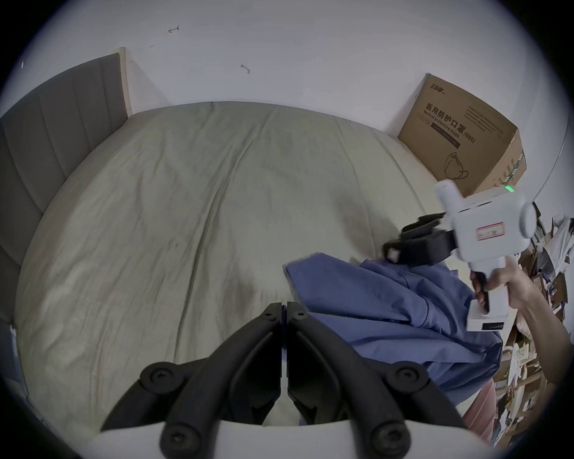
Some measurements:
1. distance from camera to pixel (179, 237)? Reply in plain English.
It's 21.5 centimeters away.
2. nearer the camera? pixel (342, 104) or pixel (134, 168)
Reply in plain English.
The nearer one is pixel (134, 168).
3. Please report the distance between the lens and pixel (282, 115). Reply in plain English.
It's roughly 58.0 centimeters from the lens.
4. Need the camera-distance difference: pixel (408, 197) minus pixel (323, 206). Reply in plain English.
Pixel (408, 197) sits 10.6 centimeters further back.
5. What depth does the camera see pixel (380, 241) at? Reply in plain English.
Maybe 28.6 centimeters.
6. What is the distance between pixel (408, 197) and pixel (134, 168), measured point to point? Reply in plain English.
They're about 68.9 centimeters apart.
